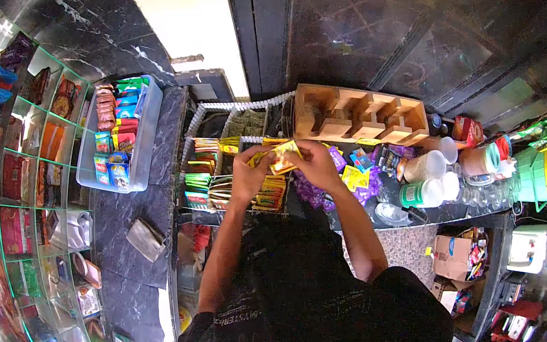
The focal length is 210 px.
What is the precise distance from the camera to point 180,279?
1.06m

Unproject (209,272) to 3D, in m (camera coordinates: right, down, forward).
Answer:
(-0.129, 0.208, 0.387)

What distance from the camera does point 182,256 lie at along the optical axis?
42.89 inches

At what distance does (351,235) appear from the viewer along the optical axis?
0.42m

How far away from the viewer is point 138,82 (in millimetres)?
474

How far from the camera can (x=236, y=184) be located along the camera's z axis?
1.392ft

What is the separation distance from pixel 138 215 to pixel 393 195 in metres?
0.85

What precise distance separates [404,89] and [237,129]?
1.964 ft

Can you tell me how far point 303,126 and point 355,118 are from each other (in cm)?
20.2

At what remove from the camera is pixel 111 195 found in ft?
1.67

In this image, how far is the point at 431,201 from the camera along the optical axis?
0.55 m

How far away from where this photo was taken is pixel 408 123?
0.66 meters

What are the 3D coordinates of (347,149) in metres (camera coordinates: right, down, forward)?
(0.258, -0.074, 0.710)

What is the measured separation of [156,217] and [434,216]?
1006 millimetres

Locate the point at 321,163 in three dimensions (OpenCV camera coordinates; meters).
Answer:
(0.095, -0.014, 0.419)

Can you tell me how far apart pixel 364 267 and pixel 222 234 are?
0.32 metres

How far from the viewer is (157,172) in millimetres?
518
